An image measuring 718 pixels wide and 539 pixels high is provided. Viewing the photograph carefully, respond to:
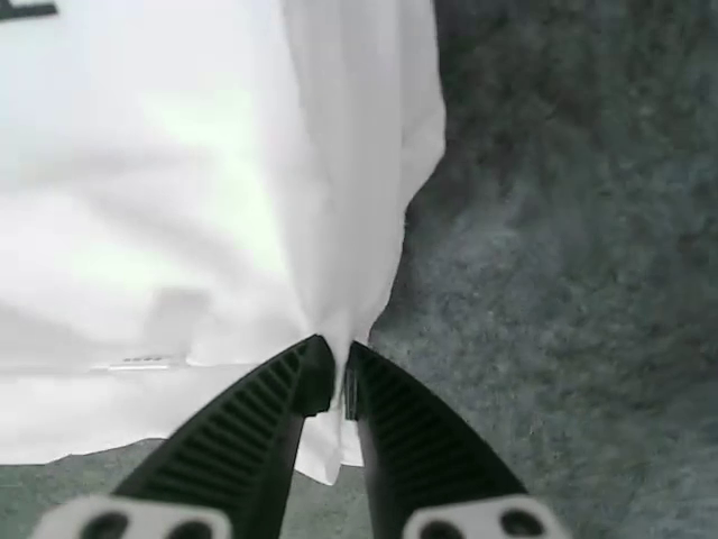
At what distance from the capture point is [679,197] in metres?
0.142

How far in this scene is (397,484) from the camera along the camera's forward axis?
84 mm

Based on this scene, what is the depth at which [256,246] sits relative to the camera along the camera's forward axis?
0.488 ft

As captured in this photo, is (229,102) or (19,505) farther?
(19,505)

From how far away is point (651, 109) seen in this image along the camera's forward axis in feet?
0.431

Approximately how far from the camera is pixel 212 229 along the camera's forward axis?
148 mm

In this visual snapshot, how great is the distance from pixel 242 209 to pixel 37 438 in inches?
4.56

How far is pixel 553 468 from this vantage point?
0.193 meters

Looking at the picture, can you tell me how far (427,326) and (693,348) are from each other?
87 millimetres

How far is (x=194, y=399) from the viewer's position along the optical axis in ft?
0.554

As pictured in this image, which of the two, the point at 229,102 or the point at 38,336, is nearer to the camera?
the point at 229,102

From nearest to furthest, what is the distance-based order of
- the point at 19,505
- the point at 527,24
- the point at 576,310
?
the point at 527,24 → the point at 576,310 → the point at 19,505

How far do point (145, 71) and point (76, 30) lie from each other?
20 mm

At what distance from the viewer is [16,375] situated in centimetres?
17.2

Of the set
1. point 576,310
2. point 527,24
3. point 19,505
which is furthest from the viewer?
point 19,505

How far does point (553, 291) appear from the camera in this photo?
15.8 cm

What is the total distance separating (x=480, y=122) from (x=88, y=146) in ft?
0.350

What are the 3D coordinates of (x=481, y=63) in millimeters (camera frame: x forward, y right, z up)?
(128, 32, 51)

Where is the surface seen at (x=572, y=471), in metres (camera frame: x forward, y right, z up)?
(0.193, 0.082, -0.078)

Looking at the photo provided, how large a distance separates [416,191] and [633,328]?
0.278ft

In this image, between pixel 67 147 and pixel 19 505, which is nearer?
pixel 67 147

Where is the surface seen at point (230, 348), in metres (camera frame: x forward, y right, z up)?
(0.164, -0.040, -0.027)

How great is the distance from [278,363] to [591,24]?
11.0 centimetres
